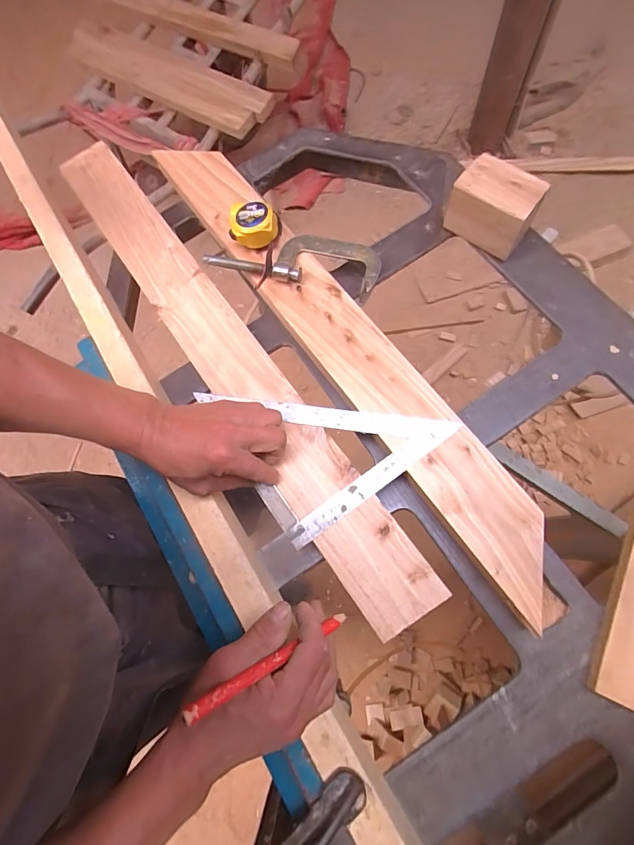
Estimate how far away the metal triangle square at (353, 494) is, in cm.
40.6
